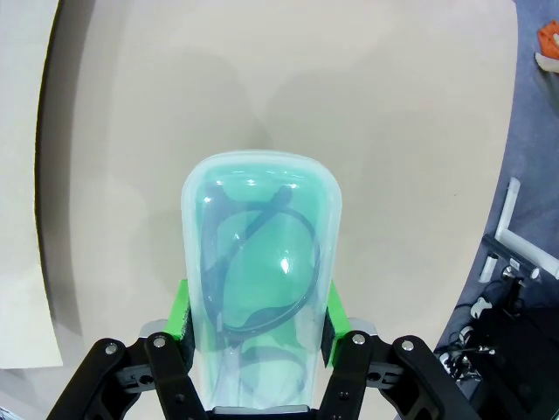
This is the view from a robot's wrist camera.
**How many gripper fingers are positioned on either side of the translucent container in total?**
There are two gripper fingers positioned beside the container.

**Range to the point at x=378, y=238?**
About 21.8 cm.

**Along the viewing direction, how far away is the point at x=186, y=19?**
About 16.9 cm.

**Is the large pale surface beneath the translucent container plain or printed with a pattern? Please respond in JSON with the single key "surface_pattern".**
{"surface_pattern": "plain"}

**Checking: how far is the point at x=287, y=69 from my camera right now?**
About 18.2 cm.

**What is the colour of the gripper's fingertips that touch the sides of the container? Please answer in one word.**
Green

